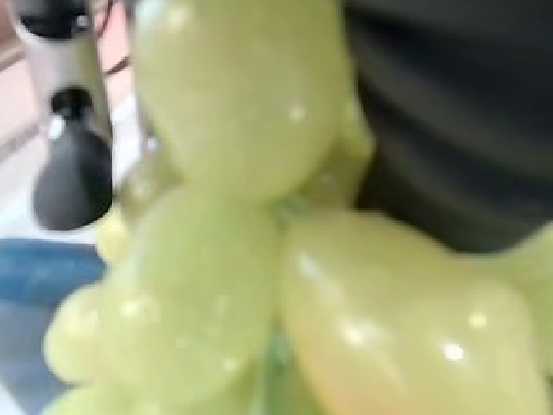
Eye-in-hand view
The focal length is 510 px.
**Question:** Straight-line distance, the spot at 407,268 to the spot at 409,310, in cm? Leave out the unit.
**Answer:** 0.7

**Question:** what depth is the spot at 471,204 at
Give it in cm. Leave out the unit.
**Answer:** 6.4

**Question:** Determine whether the spot at 255,232 is positioned at a distance of less than 3 centimetres from the camera. Yes or no?
**Answer:** No

**Question:** Given 3 centimetres, is the spot at 407,268 nearer the camera than that? Yes or no?
**Answer:** No

**Question:** Along the viewing direction, how far away is the spot at 196,143, in cm? Leave out the unit.
**Answer:** 6.4

**Question:** If I'm looking through this camera, how far away is the spot at 284,269, in cm? Leave out the unit.
**Answer:** 6.7

